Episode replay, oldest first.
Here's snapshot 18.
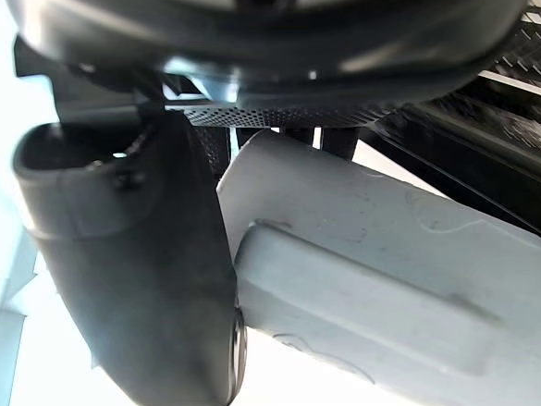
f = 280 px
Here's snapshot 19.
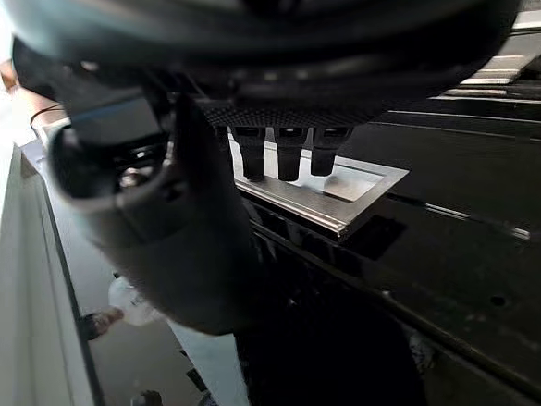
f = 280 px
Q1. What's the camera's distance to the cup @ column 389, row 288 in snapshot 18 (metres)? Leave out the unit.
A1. 0.073

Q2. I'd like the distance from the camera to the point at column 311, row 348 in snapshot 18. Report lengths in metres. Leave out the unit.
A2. 0.078

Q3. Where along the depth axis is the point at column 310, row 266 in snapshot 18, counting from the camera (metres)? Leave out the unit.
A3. 0.076

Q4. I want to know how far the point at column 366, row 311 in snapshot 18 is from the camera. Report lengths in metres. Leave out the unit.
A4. 0.073

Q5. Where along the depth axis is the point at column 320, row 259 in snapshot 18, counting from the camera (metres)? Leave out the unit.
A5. 0.076

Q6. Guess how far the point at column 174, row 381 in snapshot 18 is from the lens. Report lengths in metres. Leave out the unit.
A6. 0.067

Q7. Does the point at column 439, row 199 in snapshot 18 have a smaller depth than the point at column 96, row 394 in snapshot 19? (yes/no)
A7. Yes

